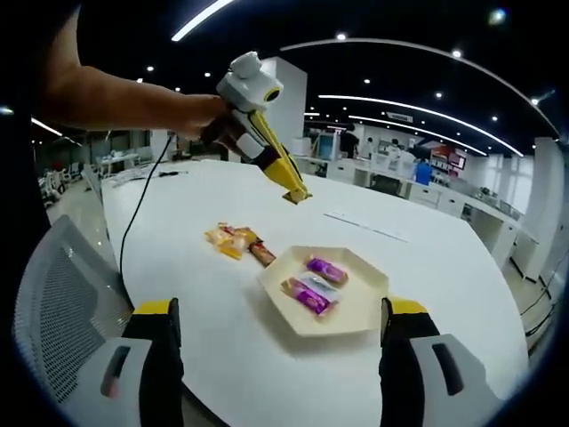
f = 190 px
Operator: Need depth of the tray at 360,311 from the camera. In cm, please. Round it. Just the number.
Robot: 24
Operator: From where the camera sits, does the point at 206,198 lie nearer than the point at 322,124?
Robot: yes
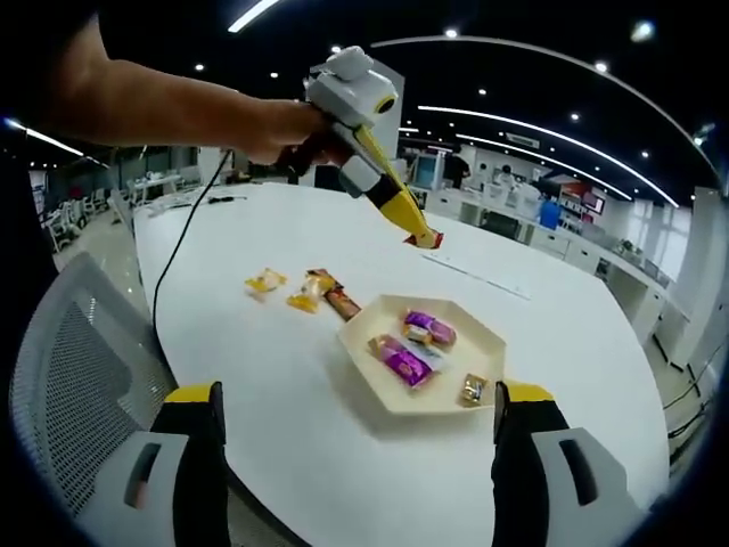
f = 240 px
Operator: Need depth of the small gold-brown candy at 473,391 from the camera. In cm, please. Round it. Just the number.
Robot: 23
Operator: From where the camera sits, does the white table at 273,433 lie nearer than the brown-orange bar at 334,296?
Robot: yes
